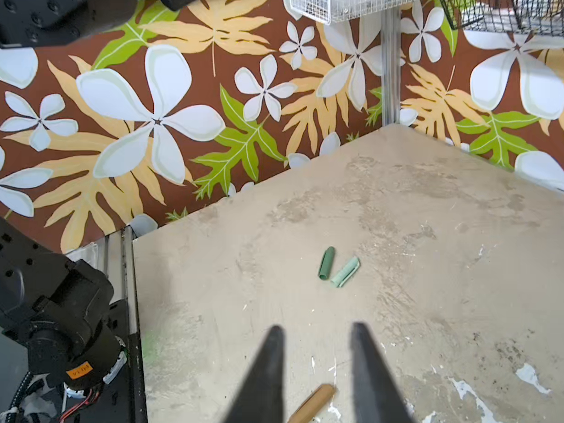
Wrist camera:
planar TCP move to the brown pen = Right: 9 millimeters; down: 279 millimeters.
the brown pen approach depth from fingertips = 135 millimeters.
